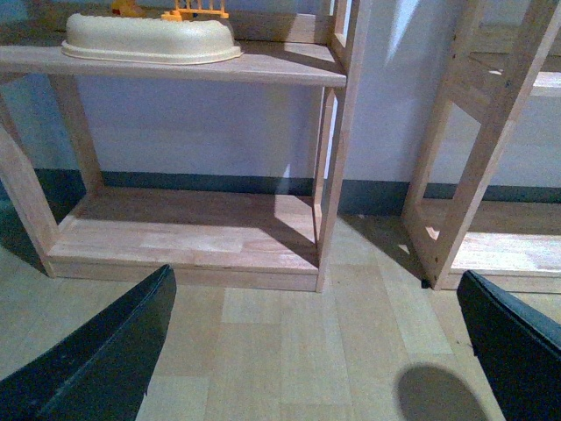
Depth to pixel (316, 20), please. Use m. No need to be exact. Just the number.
0.69
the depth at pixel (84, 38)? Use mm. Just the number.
505
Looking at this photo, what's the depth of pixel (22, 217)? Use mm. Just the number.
675
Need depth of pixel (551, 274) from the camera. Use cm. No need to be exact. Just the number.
79
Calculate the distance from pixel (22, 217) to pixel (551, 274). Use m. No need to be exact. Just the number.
1.13
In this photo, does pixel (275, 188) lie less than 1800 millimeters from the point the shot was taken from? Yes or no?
yes
